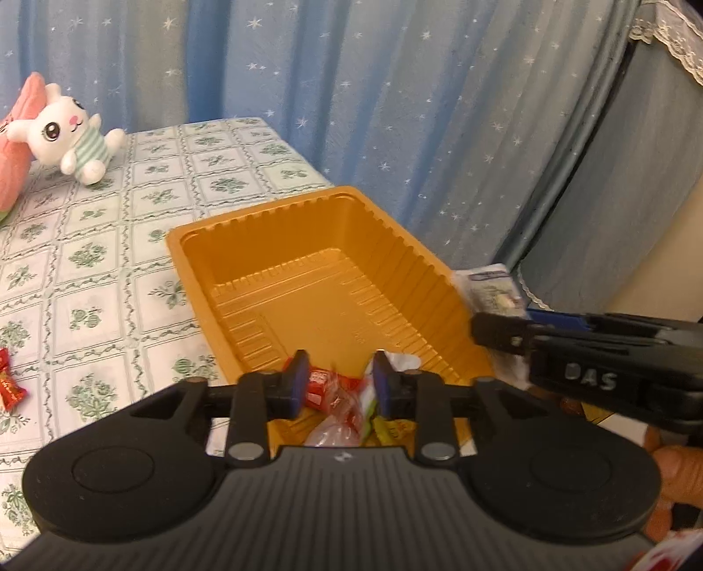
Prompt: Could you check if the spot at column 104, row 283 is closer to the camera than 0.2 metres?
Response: Nope

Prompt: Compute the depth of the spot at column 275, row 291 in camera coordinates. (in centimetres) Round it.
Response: It's about 32 centimetres away.

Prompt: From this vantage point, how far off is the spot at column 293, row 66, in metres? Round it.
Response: About 0.63 metres from the camera.

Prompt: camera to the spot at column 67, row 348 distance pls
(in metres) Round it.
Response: The camera is 0.22 metres from the spot at column 67, row 348.

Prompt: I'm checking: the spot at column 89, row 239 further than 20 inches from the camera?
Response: Nope

